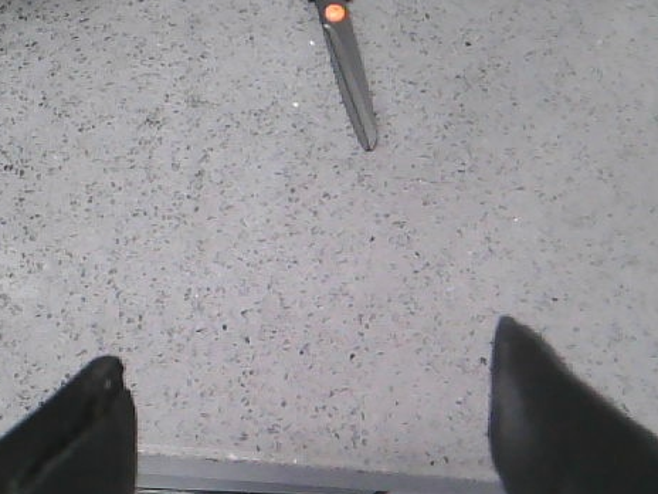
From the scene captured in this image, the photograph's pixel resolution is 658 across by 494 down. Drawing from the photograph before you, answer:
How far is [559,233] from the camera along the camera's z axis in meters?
0.316

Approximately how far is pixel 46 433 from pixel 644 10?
0.404 m

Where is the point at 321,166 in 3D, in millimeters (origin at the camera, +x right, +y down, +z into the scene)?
(-4, -36, 314)

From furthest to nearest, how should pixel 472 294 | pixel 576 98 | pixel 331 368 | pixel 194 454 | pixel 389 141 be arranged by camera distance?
pixel 576 98 → pixel 389 141 → pixel 472 294 → pixel 331 368 → pixel 194 454

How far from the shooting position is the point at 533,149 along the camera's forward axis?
13.24 inches

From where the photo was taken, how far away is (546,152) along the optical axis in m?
0.336

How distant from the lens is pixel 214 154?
0.309m

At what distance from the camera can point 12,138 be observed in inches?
11.70

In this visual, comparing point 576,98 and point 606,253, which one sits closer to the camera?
point 606,253

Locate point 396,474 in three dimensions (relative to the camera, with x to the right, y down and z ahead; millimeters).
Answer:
(24, 82, 260)

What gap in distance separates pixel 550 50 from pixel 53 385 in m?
0.289

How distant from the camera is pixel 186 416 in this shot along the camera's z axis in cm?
25.6

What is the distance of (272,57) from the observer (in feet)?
1.116

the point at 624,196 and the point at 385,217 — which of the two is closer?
the point at 385,217

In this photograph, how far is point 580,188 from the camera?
329mm

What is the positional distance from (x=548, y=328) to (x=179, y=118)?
0.184 metres

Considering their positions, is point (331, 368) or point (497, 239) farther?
point (497, 239)

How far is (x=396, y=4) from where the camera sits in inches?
14.55

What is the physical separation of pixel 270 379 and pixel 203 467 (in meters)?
0.039

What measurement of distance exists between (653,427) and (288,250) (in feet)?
0.517

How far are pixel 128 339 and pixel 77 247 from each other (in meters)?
0.045

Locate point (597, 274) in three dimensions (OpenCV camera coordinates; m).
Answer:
(0.116, 0.012, 0.309)

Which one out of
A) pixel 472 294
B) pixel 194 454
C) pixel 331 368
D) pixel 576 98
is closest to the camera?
pixel 194 454
